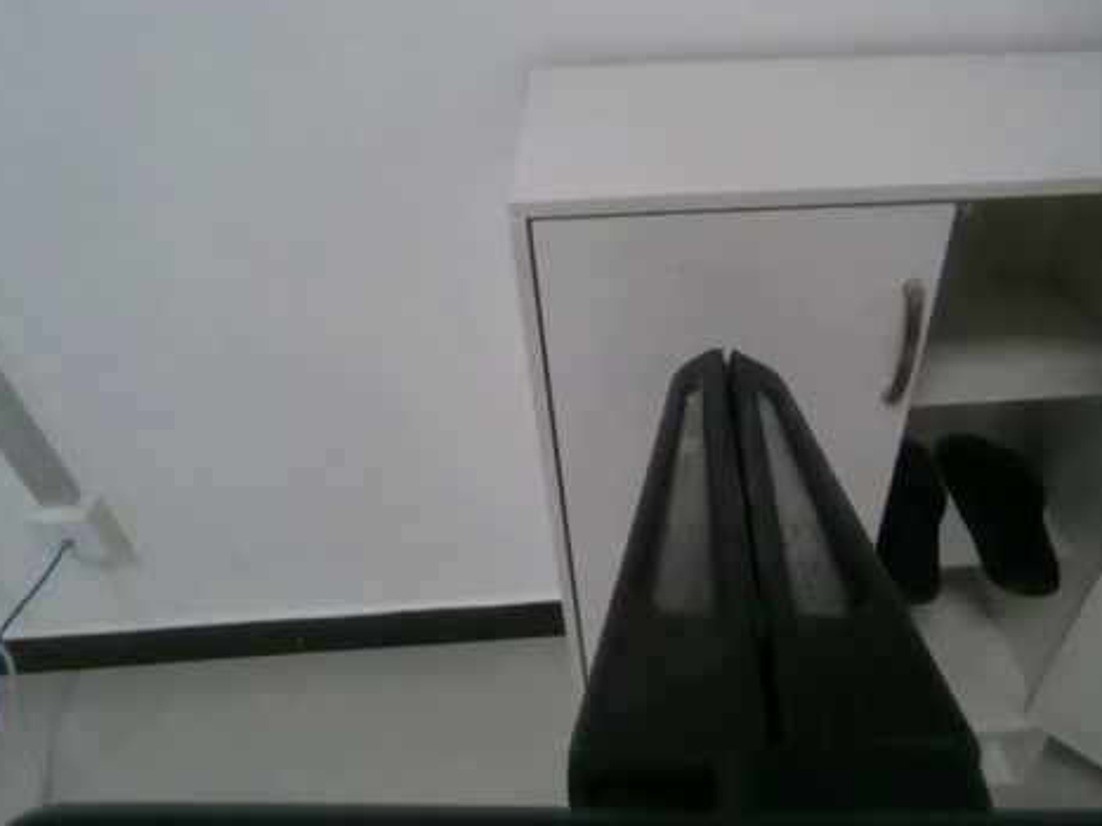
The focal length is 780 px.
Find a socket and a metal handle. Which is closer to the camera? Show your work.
Socket: pixel (81, 522), depth ≈ 89.2 cm
Metal handle: pixel (914, 293), depth ≈ 48.3 cm
Compare the depths: 48.3 < 89.2
Closer: metal handle
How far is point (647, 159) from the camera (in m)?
0.46
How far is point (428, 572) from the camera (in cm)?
103.1
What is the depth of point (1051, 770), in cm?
100.0
